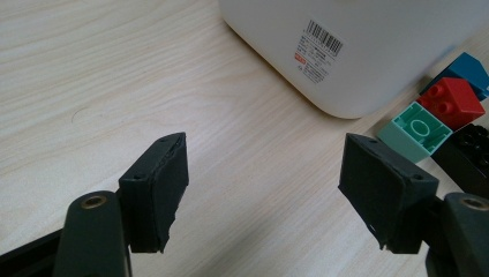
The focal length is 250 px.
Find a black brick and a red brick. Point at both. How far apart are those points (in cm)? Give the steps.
Black brick: pixel (469, 151), depth ≈ 16.5 cm
Red brick: pixel (451, 100), depth ≈ 17.4 cm
Difference across the image ≈ 3.5 cm
Depth difference = 17.4 - 16.5 = 0.9 cm
Total distance = √(difference across the image² + depth difference²) = √(3.5² + 0.9²) = 3.6 cm
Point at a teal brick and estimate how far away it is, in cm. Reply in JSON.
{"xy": [416, 132], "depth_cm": 16.6}
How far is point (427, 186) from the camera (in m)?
0.07
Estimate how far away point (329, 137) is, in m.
0.18
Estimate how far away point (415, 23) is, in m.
0.11
